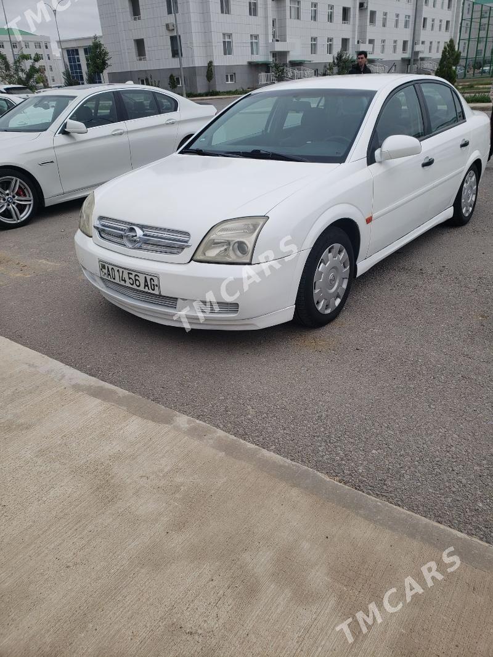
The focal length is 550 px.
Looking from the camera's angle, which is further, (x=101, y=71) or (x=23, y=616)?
(x=101, y=71)

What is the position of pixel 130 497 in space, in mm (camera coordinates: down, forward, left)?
(728, 2391, 502)

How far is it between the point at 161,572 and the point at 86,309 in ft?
9.39

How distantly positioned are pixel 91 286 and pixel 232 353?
1.90m

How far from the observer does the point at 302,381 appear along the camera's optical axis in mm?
3346

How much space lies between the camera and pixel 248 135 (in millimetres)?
4750

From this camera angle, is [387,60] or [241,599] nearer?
[241,599]

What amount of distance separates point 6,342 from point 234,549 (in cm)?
249

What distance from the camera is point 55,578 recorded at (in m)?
2.01

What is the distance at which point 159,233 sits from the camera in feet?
11.6

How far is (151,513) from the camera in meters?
2.29

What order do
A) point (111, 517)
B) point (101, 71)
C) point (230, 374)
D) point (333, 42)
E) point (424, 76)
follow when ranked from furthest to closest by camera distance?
point (333, 42) > point (101, 71) > point (424, 76) > point (230, 374) > point (111, 517)

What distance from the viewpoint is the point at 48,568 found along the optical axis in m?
2.05

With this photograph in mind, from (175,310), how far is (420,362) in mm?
1600

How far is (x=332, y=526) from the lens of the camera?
220 centimetres

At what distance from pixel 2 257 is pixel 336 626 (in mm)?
5343

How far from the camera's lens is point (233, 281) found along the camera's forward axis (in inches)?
131

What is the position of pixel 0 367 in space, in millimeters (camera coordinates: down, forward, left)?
(244, 3502, 1558)

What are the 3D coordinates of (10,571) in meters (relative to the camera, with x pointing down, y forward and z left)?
(0.90, 2.05, 0.87)

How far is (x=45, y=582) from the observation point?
200cm

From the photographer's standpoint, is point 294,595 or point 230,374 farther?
point 230,374

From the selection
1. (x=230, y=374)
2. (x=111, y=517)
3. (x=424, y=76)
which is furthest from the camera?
(x=424, y=76)

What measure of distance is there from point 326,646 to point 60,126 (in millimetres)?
7239
